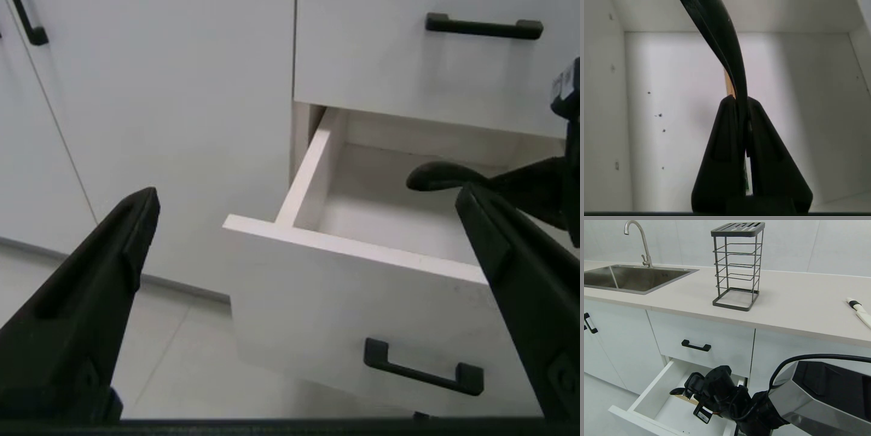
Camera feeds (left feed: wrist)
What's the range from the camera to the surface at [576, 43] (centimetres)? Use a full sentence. The surface at [576, 43] has a depth from the camera of 38.5 cm.
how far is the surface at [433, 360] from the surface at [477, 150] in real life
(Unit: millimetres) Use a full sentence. The surface at [433, 360] lies at a distance from the surface at [477, 150] of about 441 mm.
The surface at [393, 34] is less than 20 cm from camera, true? no
